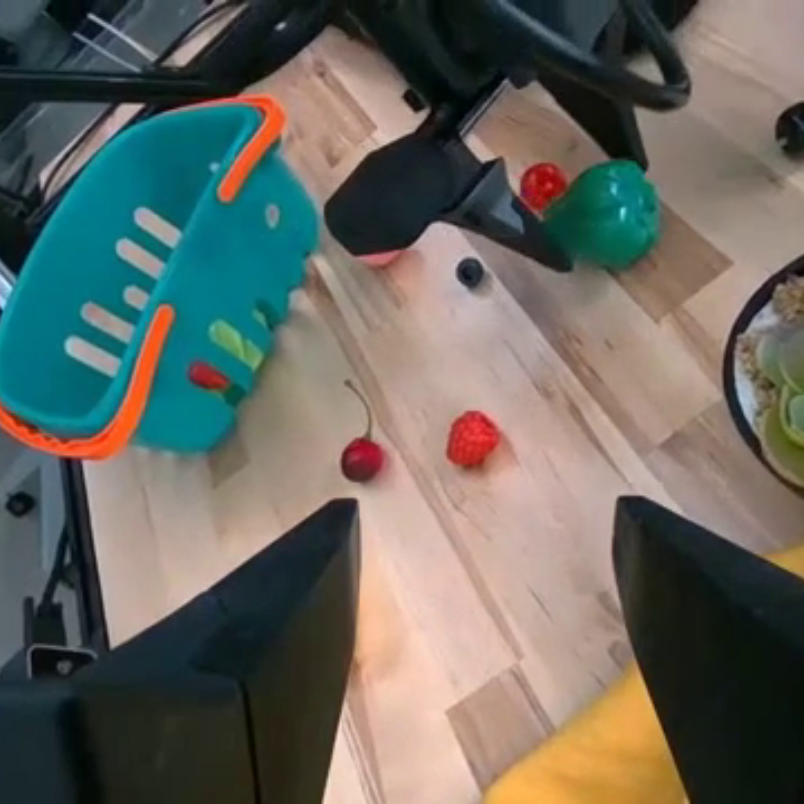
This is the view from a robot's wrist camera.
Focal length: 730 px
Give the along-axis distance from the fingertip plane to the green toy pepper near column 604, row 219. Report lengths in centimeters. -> Estimated 24.3 centimeters.
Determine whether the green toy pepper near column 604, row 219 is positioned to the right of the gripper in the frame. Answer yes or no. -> yes
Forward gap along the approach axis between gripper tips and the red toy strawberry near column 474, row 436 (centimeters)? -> 22.2 centimeters.
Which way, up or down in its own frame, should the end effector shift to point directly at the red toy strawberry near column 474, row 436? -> Move the gripper down.
